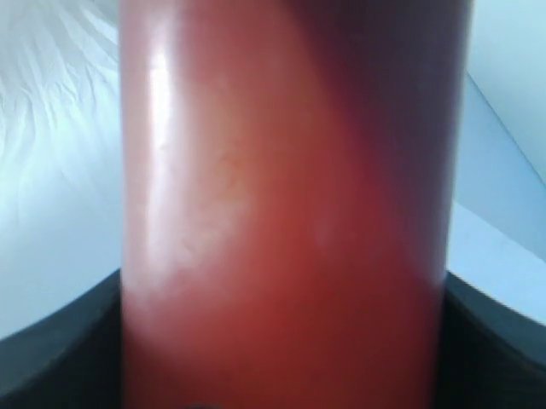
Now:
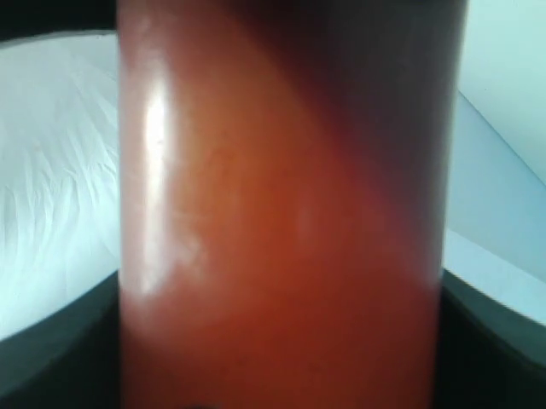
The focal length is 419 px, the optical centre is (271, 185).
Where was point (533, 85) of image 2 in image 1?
[526, 38]
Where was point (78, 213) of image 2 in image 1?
[34, 137]
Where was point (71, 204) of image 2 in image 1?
[25, 127]
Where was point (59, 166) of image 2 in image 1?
[12, 83]
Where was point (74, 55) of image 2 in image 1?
out of view
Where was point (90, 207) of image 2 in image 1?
[47, 131]
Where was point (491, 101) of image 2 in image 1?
[480, 55]
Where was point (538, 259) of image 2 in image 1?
[506, 218]
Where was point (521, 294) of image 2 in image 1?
[486, 250]
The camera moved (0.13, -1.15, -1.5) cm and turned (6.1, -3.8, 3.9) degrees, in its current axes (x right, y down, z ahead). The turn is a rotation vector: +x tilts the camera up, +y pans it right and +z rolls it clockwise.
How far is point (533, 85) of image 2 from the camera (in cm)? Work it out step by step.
In image 1: (526, 38)
Lens distortion: small
Corrected for the turn = (526, 38) rotated by (-6.1, 3.8, -3.9) degrees = (547, 64)
Parallax in y = 64 - 85 = -21 px
Pixels from centre = 64 - 185 = -121 px
Depth = (focal length * move down - pixels from centre * move ahead) / parallax = (419 * (-1.15) - (-121) * (-1.5)) / (-21) = (-481.85 - 181.5) / (-21) = -663.35 / (-21) = 31.6 cm
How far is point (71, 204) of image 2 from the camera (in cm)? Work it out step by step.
In image 1: (25, 127)
Lens distortion: small
Corrected for the turn = (25, 127) rotated by (-6.1, 3.8, -3.9) degrees = (61, 188)
Parallax in y = 188 - 204 = -16 px
Pixels from centre = 188 - 185 = 3 px
Depth = (focal length * move down - pixels from centre * move ahead) / parallax = (419 * (-1.15) - 3 * (-1.5)) / (-16) = (-481.85 - (-4.5)) / (-16) = -477.35 / (-16) = 29.8 cm
